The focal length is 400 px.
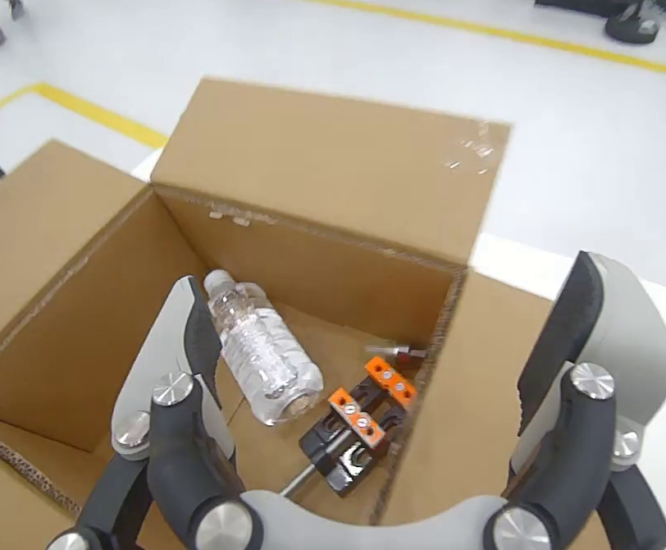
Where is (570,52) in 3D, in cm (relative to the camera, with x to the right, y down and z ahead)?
(115.1, -106.2, 171.5)

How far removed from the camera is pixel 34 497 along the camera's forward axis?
0.250 meters

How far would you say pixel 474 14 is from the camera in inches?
80.38

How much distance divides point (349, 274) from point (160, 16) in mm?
2904

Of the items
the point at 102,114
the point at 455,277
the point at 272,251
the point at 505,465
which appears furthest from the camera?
the point at 102,114

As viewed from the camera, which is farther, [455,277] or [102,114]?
[102,114]

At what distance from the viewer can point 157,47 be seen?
2.236m

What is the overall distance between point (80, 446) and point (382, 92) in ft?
5.678

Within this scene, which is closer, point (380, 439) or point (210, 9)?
point (380, 439)

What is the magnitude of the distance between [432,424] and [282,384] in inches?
7.06

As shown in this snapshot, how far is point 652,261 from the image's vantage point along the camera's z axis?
1.073 m

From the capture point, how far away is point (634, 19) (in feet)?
5.562

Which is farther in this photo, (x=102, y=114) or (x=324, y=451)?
(x=102, y=114)

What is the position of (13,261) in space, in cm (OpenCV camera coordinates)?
(-25.8, -1.0, 34.7)

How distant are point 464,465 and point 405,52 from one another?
2.111 metres

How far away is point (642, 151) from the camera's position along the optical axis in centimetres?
130.8

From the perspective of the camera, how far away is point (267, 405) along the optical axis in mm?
373

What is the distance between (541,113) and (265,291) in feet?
5.089

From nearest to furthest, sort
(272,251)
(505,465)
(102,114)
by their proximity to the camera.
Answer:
(505,465) < (272,251) < (102,114)

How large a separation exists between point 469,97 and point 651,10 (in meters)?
1.266

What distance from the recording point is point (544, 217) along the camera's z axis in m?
1.231

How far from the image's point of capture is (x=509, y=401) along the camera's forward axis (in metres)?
0.223

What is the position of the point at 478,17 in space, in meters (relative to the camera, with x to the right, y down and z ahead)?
(0.805, -1.415, 2.016)
